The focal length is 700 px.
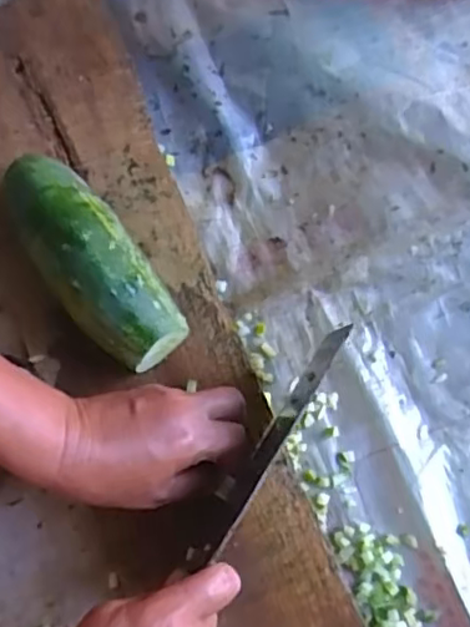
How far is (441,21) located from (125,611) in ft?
1.731

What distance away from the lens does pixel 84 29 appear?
0.573 m

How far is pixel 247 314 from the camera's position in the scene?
1.765 ft

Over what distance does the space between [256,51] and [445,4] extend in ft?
0.578

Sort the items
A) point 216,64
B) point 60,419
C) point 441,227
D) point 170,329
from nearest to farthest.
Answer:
point 60,419, point 170,329, point 441,227, point 216,64

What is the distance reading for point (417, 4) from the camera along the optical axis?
2.024 feet

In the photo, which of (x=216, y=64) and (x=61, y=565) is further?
(x=216, y=64)

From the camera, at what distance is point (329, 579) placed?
0.488 metres

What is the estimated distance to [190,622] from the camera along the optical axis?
37.8cm

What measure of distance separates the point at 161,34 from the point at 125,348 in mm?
281

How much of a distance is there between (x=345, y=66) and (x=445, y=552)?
37.9cm

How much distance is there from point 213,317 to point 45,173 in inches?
6.22

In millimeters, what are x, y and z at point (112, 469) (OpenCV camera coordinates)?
(-72, 92, 416)

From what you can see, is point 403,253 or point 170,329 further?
point 403,253

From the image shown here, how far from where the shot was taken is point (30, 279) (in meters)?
0.526

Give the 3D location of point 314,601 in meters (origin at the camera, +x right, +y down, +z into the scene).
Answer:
(0.054, 0.196, 0.486)

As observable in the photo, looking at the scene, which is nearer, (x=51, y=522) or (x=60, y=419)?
(x=60, y=419)

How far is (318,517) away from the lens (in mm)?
507

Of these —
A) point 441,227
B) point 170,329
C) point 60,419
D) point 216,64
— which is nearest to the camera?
point 60,419

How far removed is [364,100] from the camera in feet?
1.838

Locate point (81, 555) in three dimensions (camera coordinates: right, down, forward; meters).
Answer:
(-0.110, 0.173, 0.506)

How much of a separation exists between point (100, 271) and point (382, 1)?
369mm

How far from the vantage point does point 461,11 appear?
61.3 cm
